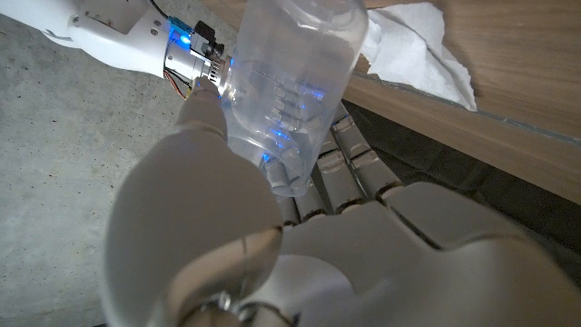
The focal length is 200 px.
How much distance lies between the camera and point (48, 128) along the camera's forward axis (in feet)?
2.06

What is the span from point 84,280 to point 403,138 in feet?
4.67

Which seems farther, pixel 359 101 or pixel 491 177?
pixel 359 101

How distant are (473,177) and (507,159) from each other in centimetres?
11.2

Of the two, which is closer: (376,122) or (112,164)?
(376,122)

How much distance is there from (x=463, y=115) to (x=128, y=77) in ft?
2.97

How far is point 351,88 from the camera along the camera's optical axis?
0.55 metres

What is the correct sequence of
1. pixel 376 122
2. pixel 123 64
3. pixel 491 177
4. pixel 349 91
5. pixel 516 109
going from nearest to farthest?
pixel 516 109 → pixel 123 64 → pixel 491 177 → pixel 349 91 → pixel 376 122

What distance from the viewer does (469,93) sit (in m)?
0.22

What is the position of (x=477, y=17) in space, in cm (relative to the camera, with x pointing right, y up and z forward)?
(14.5, 10.6, 15.4)

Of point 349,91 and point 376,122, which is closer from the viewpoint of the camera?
point 349,91

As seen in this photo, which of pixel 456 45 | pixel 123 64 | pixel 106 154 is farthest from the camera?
pixel 106 154

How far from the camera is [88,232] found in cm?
84.0

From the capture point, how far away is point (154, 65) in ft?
0.91

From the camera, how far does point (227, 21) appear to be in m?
0.73

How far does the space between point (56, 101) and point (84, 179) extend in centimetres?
26.3

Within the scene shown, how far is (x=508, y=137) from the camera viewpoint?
0.29m

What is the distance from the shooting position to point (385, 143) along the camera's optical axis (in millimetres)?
623

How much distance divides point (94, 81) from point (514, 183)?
3.700 ft

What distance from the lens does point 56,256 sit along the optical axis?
2.675 ft

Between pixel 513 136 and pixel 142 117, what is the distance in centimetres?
98.2

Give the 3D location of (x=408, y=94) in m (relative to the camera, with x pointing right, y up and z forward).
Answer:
(0.218, 0.121, 0.359)

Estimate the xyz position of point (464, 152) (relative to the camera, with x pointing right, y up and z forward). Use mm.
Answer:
(413, 36, 468)
